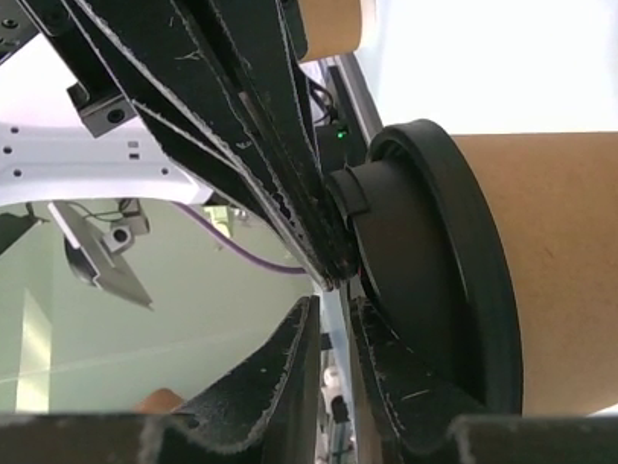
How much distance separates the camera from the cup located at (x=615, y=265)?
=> Looking through the camera, the cup located at (x=615, y=265) is about 124 millimeters away.
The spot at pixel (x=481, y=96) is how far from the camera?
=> The distance between the lens and the spot at pixel (x=481, y=96) is 301 millimeters.
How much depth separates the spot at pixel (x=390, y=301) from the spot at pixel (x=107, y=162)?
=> Taking the spot at pixel (x=390, y=301) as the reference, the spot at pixel (x=107, y=162) is farther away by 365 millimeters.
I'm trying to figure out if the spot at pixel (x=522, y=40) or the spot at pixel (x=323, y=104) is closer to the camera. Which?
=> Of the spot at pixel (x=522, y=40) and the spot at pixel (x=323, y=104), the camera is closer to the spot at pixel (x=522, y=40).
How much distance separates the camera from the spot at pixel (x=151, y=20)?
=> The range from the camera to the spot at pixel (x=151, y=20) is 136 millimeters.
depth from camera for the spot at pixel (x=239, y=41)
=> In this image, the depth of the spot at pixel (x=239, y=41) is roughly 141 millimeters.
